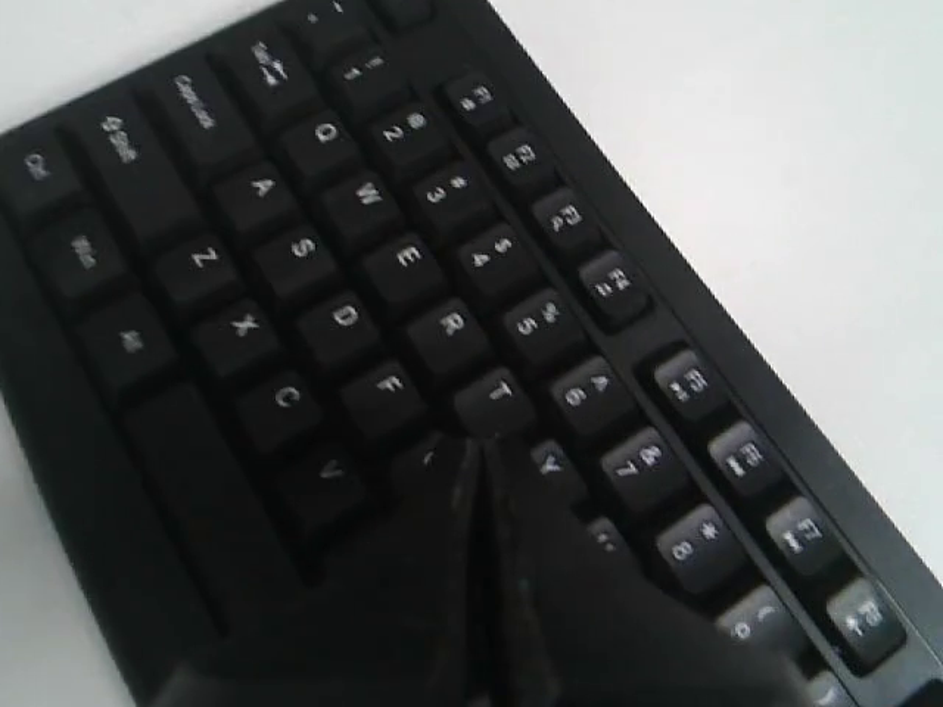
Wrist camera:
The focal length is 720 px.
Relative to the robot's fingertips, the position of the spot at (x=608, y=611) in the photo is lower.
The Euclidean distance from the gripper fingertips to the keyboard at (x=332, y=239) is 7.6 cm.
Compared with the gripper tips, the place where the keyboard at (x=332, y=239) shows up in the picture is higher.
